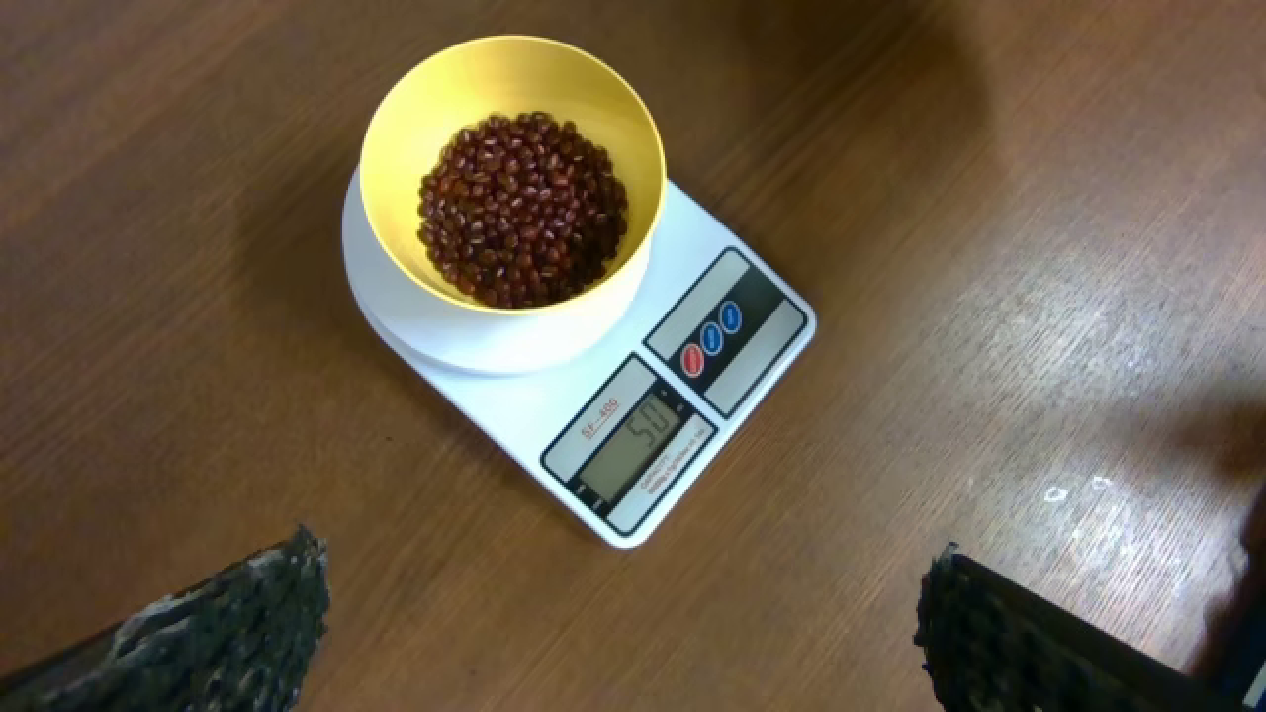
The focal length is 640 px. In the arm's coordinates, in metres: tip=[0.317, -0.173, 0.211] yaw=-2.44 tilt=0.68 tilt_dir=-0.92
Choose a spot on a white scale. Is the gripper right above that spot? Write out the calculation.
White scale: at (630, 402)
Going straight down, the gripper lands at: (612, 529)
Offset right in the picture ≈ 0.007 m
Offset up in the picture ≈ 0.058 m
Picture right, in the arm's axes = (cos(yaw), sin(yaw)) = (cos(-2.44), sin(-2.44)) = (-0.764, -0.645)
Picture up, in the arm's axes = (-sin(yaw), cos(yaw)) = (0.645, -0.764)
Move = offset right × picture right + offset up × picture up = 0.007 × (-0.764, -0.645) + 0.058 × (0.645, -0.764) = (0.032, -0.049) m
Goal = tip + move = (0.317, -0.173) + (0.032, -0.049) = (0.349, -0.222) m
Distance to move = √(0.032² + (-0.049)²) = 0.059 m
Lined up (within 0.02 m)? 0.059 ≥ 0.02, so no
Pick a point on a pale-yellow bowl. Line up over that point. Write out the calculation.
Pale-yellow bowl: at (507, 76)
Going straight down, the gripper lands at: (612, 529)
Offset right in the picture ≈ -0.050 m
Offset up in the picture ≈ 0.194 m
Picture right, in the arm's axes = (cos(yaw), sin(yaw)) = (cos(-2.44), sin(-2.44)) = (-0.764, -0.645)
Picture up, in the arm's axes = (-sin(yaw), cos(yaw)) = (0.645, -0.764)
Move = offset right × picture right + offset up × picture up = -0.050 × (-0.764, -0.645) + 0.194 × (0.645, -0.764) = (0.163, -0.116) m
Goal = tip + move = (0.317, -0.173) + (0.163, -0.116) = (0.480, -0.289) m
Distance to move = √(0.163² + (-0.116)²) = 0.200 m
Lined up already (within 0.02 m)? 0.200 ≥ 0.02, so no
